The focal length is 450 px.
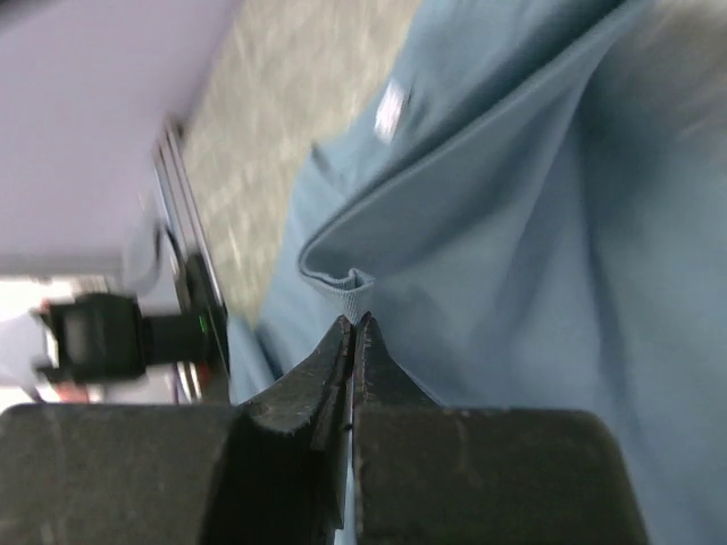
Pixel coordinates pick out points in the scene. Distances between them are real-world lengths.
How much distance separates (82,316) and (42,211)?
35.9 centimetres

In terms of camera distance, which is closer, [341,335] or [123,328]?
[341,335]

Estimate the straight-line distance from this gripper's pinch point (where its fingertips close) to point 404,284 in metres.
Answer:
0.057

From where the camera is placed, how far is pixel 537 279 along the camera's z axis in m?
0.197

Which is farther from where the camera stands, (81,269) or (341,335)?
(81,269)

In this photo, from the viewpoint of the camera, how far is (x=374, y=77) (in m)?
0.300

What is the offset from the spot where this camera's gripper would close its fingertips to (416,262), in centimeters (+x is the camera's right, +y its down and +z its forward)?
(2.5, -2.2, 4.9)

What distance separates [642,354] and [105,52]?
1.894 ft

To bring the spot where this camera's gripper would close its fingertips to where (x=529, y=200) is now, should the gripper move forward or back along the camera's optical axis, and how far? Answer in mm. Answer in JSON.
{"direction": "forward", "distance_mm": 37}

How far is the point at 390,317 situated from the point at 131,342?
11.63 inches

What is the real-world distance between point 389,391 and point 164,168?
60.1 centimetres

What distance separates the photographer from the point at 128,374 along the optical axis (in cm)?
39.2

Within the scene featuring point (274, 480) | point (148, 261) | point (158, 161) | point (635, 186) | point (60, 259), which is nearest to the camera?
point (274, 480)

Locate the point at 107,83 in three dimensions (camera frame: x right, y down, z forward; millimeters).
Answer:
(-310, -218, 515)

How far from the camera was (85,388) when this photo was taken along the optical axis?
1.226 ft

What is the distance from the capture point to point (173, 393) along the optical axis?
536 mm

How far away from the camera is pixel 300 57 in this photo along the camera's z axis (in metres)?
0.366

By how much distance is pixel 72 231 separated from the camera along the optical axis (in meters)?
0.679

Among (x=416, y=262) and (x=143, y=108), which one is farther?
(x=143, y=108)

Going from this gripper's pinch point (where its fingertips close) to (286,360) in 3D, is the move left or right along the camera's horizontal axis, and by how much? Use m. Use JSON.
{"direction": "left", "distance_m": 0.067}

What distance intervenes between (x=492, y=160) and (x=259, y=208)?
281mm

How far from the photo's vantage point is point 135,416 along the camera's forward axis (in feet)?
0.109

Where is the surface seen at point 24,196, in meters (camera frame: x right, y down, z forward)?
(-0.471, -0.099, 0.596)

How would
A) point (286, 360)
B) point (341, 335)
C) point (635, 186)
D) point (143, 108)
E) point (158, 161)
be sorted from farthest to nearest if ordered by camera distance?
1. point (158, 161)
2. point (143, 108)
3. point (286, 360)
4. point (635, 186)
5. point (341, 335)

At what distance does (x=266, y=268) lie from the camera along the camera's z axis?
403 millimetres

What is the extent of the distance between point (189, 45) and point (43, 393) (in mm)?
397

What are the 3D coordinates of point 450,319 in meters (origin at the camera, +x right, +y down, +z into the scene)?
(0.035, 0.022, 0.202)
